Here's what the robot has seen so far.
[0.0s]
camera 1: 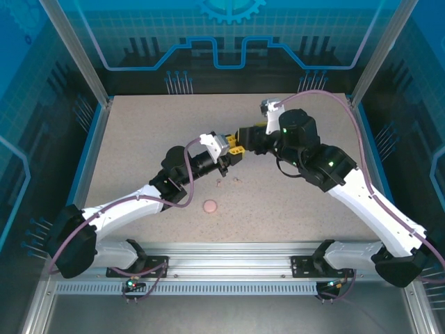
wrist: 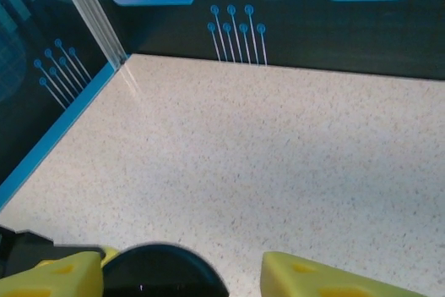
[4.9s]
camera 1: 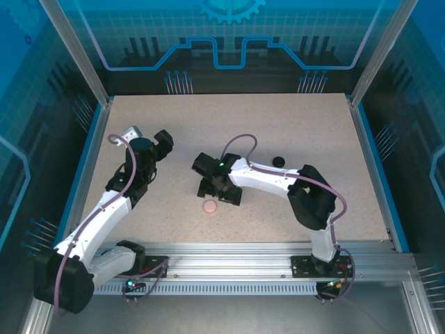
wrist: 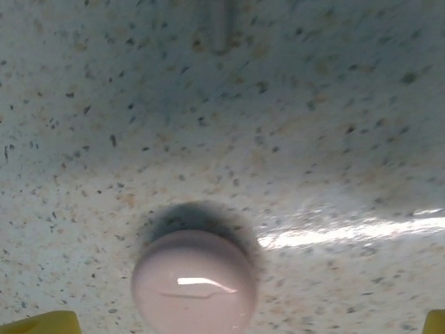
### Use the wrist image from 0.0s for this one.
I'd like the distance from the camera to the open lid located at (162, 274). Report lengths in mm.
104 millimeters

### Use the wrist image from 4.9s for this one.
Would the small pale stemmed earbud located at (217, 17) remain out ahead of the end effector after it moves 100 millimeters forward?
no

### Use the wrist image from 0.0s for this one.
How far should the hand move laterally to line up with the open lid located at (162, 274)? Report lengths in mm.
left: 6 millimeters

